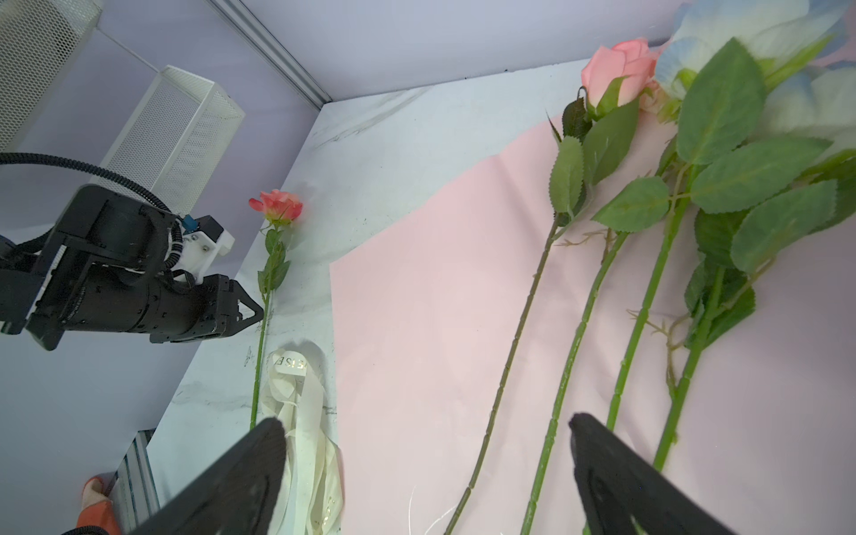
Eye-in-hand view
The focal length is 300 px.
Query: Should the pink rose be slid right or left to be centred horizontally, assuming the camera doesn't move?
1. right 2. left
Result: 2
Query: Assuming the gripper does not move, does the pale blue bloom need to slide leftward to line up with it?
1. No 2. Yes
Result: 2
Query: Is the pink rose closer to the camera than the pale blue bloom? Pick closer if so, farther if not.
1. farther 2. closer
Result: 1
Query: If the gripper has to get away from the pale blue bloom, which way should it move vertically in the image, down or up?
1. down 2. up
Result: 1
